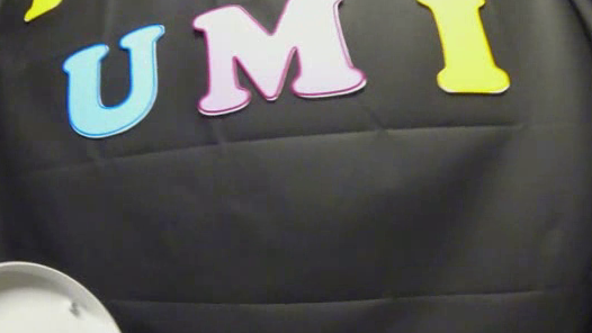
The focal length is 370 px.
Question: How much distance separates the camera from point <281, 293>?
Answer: roughly 70.6cm

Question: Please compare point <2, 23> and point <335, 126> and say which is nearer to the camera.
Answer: point <335, 126>

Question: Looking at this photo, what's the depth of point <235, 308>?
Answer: roughly 71.9cm

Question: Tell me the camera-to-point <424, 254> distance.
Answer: roughly 66.2cm

